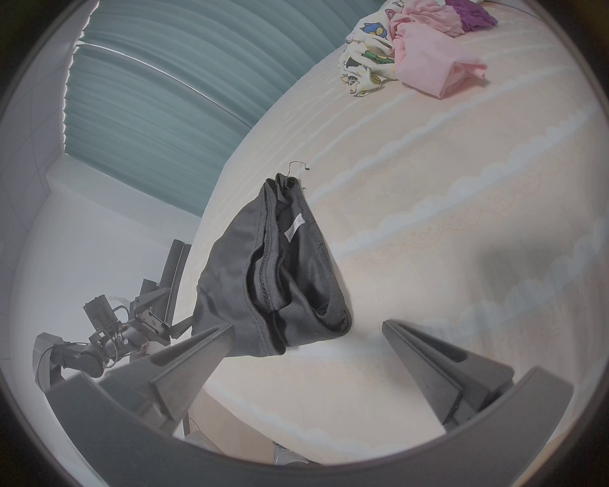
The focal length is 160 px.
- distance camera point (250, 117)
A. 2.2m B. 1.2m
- B
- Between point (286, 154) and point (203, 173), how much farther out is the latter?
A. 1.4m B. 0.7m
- A
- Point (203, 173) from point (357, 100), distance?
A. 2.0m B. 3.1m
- A
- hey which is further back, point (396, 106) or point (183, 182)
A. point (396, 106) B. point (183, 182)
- B
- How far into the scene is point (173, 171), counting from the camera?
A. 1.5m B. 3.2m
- A
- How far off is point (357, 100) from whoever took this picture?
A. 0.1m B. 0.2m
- B
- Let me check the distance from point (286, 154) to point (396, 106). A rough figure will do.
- 0.2m
